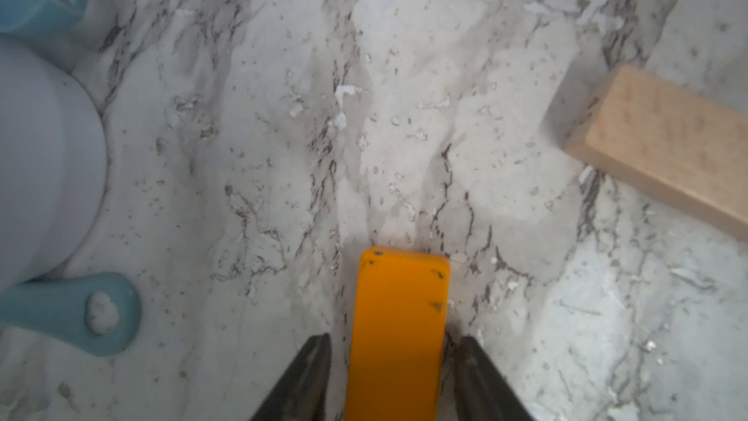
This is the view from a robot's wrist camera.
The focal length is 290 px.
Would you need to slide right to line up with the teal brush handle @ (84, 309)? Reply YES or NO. NO
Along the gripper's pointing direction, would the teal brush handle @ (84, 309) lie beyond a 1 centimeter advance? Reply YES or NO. YES
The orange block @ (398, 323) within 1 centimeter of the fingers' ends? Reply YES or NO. NO
